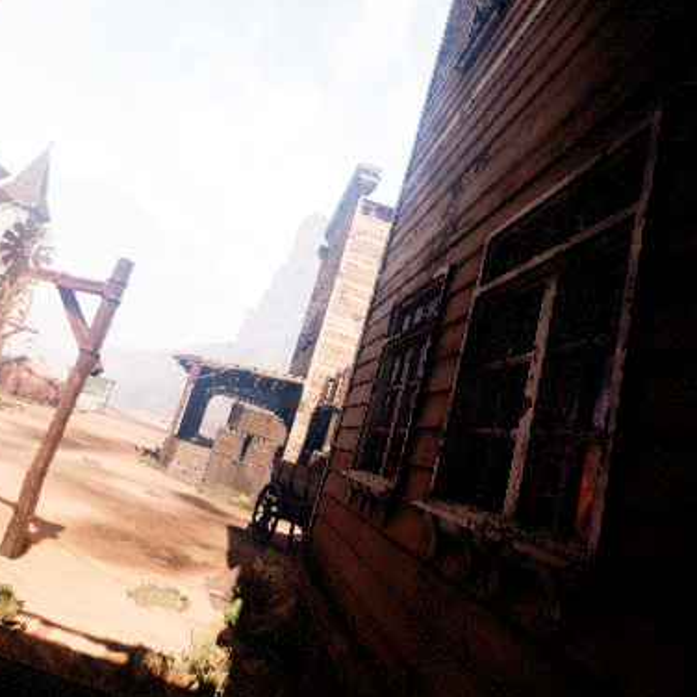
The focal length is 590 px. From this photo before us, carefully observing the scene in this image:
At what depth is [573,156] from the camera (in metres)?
2.70

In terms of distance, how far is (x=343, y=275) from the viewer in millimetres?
21482

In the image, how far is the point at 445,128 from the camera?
5593 millimetres

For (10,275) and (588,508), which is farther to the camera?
(10,275)

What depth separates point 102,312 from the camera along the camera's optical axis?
657 cm

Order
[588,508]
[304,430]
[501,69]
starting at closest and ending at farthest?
1. [501,69]
2. [588,508]
3. [304,430]

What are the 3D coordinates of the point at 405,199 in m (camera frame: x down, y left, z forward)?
(-1.67, -0.63, 6.61)

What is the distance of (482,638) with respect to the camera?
2363mm

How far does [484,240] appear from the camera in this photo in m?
3.53

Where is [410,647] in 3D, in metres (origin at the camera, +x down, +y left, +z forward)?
(1.33, -0.26, 2.97)

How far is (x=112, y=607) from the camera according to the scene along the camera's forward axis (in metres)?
5.90

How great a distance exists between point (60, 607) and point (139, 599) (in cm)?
99

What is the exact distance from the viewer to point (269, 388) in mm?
25498

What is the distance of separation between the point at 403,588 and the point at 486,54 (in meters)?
4.06

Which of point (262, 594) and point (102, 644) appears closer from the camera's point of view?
point (102, 644)

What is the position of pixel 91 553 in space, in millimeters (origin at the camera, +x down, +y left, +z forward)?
(2513, 3180, 7417)

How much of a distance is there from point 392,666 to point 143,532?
7.44 m

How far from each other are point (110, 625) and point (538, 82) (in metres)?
5.55

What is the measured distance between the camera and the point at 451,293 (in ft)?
12.7

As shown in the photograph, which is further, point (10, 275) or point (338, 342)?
point (10, 275)

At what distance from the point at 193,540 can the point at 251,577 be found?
404 cm

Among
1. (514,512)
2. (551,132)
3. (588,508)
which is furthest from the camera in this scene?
(588,508)

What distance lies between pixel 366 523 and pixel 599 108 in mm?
2991
